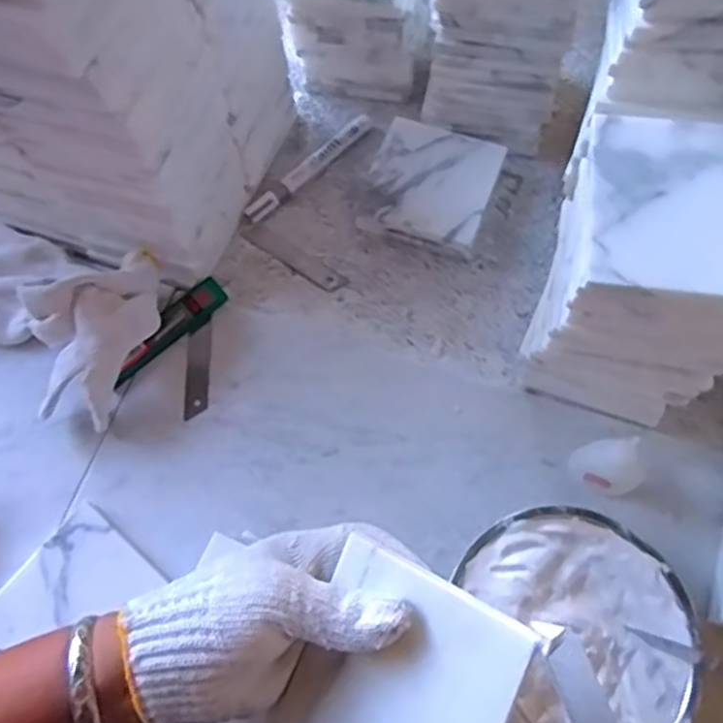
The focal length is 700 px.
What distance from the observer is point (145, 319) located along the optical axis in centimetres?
51.7

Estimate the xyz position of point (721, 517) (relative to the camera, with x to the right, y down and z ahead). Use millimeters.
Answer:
(248, 106, 483)

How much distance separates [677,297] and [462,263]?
0.264 m

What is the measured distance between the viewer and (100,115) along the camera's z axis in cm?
39.5

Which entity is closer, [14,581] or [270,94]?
[14,581]

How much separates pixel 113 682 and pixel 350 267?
361mm

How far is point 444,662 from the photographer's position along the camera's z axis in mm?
325

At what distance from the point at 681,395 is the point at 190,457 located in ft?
1.132

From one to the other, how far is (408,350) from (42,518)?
0.981 ft

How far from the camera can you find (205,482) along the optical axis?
0.527 metres

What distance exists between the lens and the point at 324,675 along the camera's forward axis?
1.156ft

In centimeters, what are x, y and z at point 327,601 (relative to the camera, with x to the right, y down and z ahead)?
(-1.5, 10.9, 33.0)

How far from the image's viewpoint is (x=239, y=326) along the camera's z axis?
1.874 ft

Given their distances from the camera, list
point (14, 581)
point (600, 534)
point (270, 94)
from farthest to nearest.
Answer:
1. point (270, 94)
2. point (14, 581)
3. point (600, 534)

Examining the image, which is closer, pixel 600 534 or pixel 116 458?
pixel 600 534

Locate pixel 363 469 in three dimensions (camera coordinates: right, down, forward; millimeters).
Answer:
(2, 78, 519)

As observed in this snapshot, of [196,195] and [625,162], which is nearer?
[625,162]

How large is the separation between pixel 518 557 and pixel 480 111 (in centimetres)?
36.4

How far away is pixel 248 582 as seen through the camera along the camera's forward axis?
0.330 m

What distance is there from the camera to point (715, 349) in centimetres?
37.4

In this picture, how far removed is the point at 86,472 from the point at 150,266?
0.161 metres

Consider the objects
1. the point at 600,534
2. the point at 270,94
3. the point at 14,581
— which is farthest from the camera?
the point at 270,94

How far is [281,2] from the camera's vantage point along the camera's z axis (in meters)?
0.553
